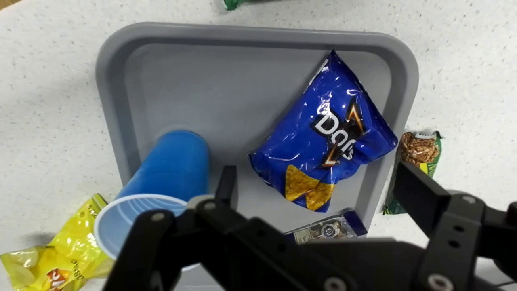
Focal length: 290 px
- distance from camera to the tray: 29.6 centimeters
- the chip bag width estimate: 13.0 centimeters
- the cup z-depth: 25.2 centimeters
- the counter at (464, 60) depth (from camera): 29.3 centimeters
